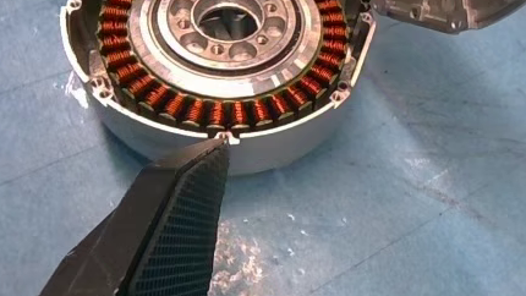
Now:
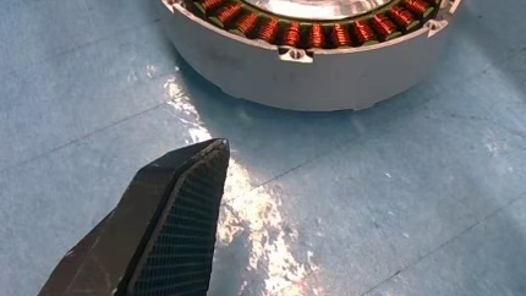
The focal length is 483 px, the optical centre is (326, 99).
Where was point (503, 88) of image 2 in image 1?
[397, 139]
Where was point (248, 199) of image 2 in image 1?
hidden
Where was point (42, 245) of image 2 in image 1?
out of view
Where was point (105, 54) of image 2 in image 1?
[41, 98]
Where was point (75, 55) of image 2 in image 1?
[11, 99]
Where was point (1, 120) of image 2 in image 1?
out of view
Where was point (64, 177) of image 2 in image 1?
out of view
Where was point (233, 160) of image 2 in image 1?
hidden
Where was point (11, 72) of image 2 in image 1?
out of view
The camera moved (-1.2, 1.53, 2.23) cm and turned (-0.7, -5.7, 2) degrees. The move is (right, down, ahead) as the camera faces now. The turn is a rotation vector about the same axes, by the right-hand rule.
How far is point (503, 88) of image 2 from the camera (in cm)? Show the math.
In image 1: (397, 139)
Lens distortion: small
Corrected for the turn = (397, 139) rotated by (0.7, 5.7, -2) degrees = (448, 130)
Parallax in x = 448 - 503 = -55 px
Pixels from centre = 448 - 326 = 122 px
Depth = (focal length × move right - pixels from centre × move ahead) / parallax = (483 × (-1.2) - 122 × 2.23) / (-55) = (-579.6 - 272.06) / (-55) = -851.66 / (-55) = 15.5 cm
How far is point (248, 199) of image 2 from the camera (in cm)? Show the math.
In image 1: hidden, so can't triangulate
Estimated depth ≈ 12.9 cm
